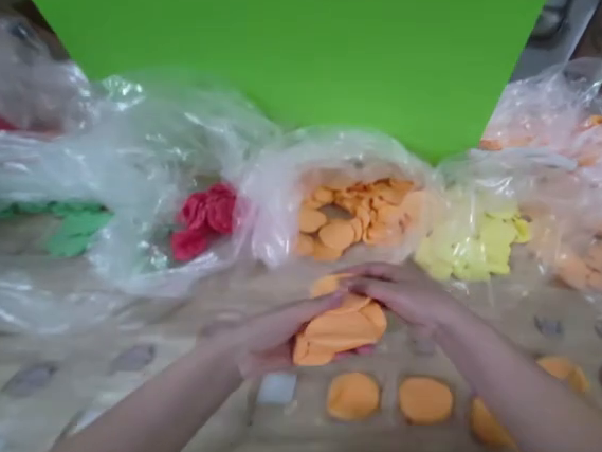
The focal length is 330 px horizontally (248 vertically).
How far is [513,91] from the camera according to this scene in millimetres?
574

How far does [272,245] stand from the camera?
0.474m

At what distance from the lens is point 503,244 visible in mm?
505

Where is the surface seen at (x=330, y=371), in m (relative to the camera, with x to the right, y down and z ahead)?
(0.036, 0.231, 0.399)

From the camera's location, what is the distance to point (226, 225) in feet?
1.859

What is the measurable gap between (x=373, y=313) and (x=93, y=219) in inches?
20.54

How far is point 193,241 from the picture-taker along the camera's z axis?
0.554 meters

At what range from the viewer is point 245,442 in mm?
369

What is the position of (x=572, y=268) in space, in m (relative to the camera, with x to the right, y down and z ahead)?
(0.425, 0.090, 0.440)

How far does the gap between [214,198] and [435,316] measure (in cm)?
41.0

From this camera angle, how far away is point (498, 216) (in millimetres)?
526

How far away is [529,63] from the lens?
99.4 cm

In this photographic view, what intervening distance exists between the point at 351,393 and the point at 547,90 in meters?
0.793

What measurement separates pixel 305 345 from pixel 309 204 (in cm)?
35.2

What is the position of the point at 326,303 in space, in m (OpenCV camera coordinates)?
(0.023, 0.091, 0.296)

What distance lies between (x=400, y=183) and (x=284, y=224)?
26.5cm

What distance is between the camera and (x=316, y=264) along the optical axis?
19.35 inches
